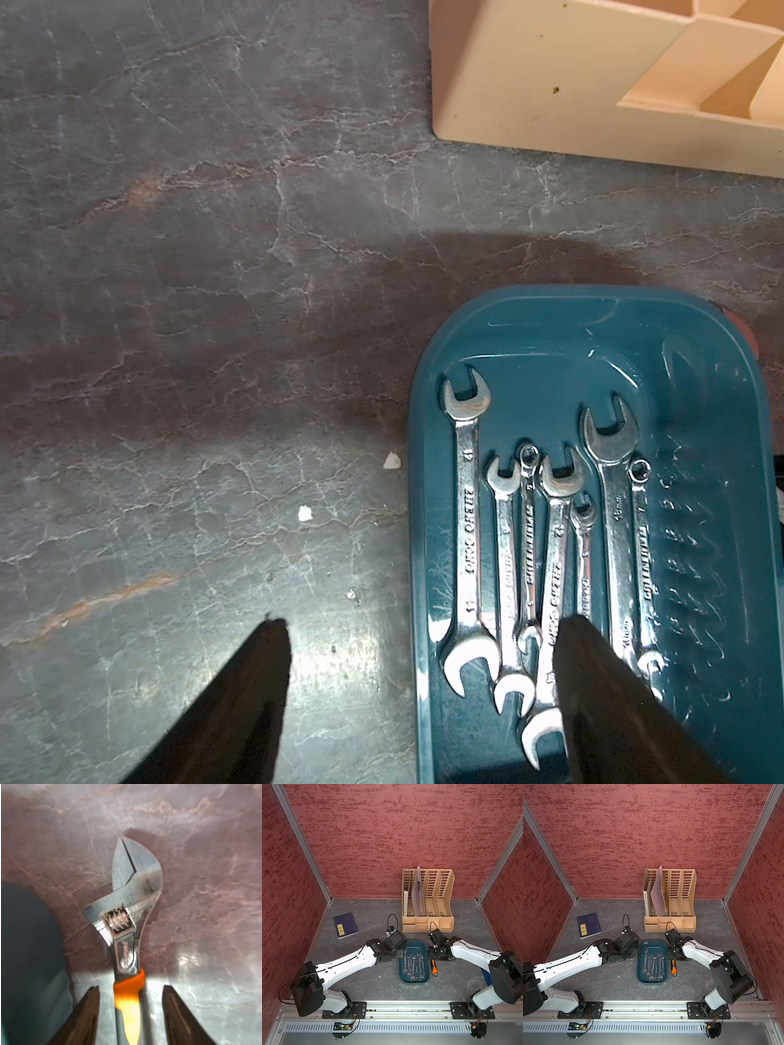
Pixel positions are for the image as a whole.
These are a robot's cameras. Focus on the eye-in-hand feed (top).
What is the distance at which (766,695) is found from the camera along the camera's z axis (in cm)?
18.7

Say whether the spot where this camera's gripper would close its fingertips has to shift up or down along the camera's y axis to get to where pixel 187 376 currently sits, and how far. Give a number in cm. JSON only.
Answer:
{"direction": "up", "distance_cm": 5.7}

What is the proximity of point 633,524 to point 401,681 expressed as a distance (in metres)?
0.15

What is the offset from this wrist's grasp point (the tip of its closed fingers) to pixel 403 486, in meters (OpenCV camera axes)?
(-0.001, -0.004, 0.133)

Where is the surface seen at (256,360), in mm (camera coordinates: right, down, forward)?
(-66, -14, 222)

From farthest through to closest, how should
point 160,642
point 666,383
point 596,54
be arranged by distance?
point 666,383 > point 160,642 > point 596,54

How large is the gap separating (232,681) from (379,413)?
15.8 centimetres

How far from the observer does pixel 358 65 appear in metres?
0.24

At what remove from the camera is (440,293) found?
0.24 m

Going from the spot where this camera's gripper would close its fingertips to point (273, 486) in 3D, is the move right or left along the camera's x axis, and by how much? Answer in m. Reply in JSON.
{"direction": "left", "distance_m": 0.064}

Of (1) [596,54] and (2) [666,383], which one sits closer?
(1) [596,54]

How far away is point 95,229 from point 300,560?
0.574 ft

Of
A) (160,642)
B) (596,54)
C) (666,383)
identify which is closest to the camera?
(596,54)

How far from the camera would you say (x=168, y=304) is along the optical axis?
218 mm

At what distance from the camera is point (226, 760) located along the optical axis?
69mm

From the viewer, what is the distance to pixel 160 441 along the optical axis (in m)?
0.21

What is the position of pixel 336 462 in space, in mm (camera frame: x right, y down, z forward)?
(-27, 33, 224)

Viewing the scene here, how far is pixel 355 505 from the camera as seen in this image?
0.22m

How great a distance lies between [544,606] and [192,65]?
0.32 metres

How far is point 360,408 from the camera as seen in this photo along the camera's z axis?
0.23 meters

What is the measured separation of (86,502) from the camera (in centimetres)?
20.7

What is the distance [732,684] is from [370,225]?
0.920 ft

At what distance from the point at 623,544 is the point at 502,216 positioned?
188mm

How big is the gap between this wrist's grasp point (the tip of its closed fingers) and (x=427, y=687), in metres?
0.08

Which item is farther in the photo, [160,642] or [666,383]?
[666,383]

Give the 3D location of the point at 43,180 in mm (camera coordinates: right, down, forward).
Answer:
(-159, -91, 213)

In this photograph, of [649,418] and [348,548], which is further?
[649,418]
